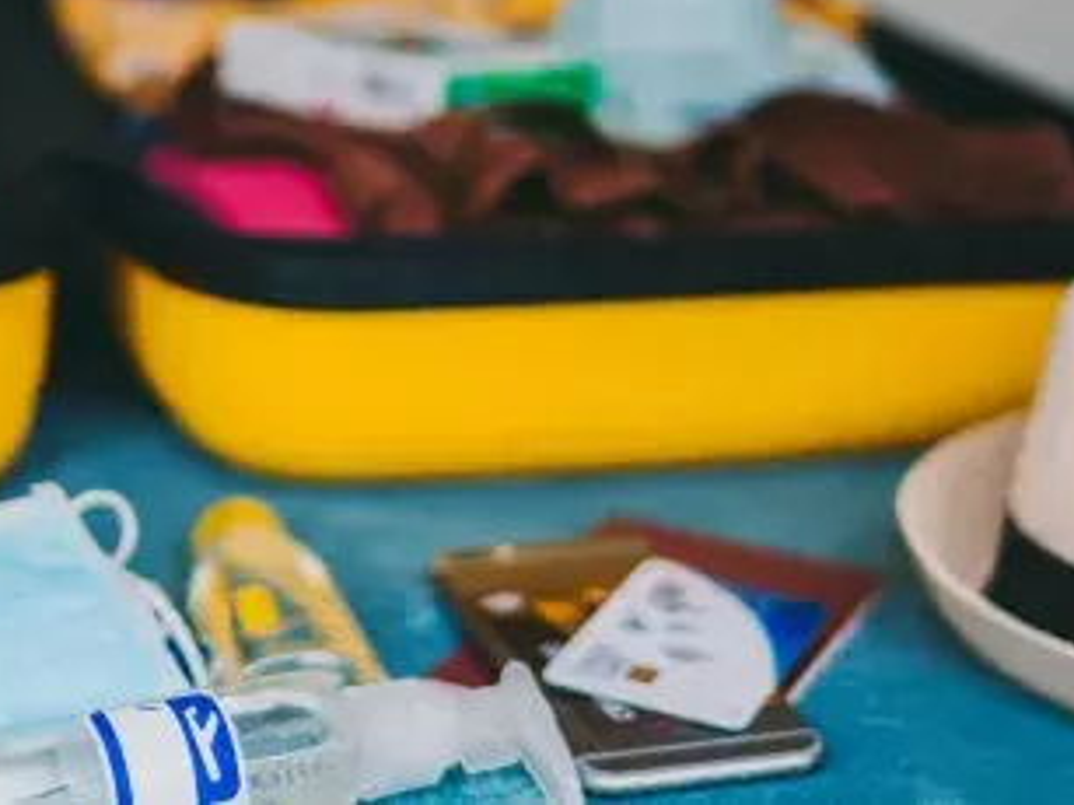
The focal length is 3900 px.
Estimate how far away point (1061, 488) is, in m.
1.183
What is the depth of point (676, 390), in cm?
133.6
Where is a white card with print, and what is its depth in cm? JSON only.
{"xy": [673, 649], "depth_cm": 121.4}
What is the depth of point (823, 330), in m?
1.334
